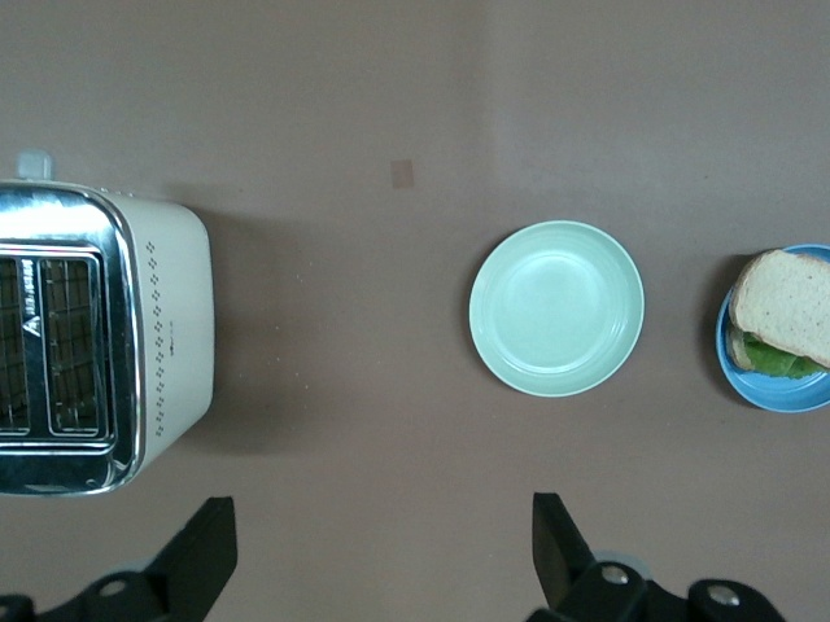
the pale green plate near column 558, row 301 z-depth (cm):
57.7
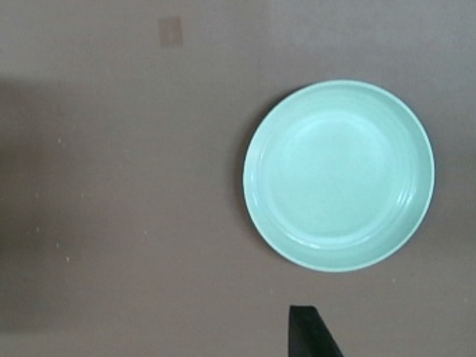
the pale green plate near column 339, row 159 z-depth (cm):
56.8
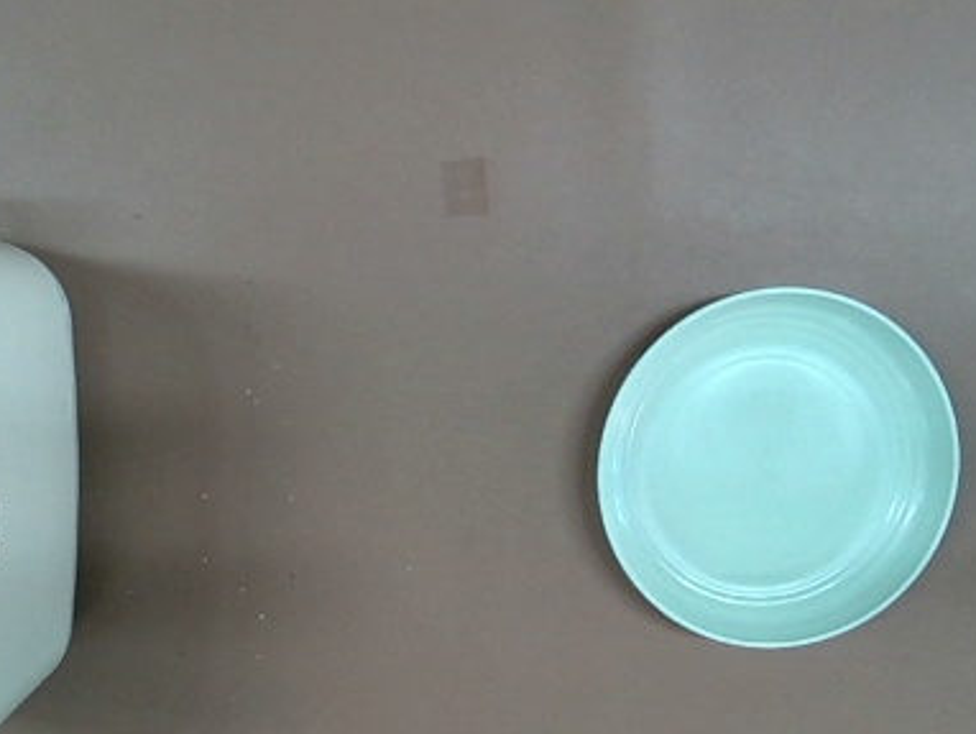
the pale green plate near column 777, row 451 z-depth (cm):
55.3
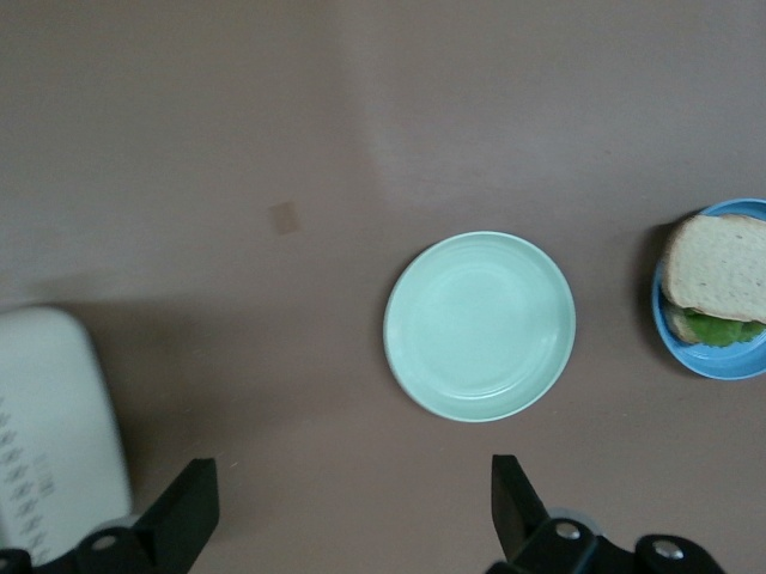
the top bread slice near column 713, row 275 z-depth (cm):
46.5
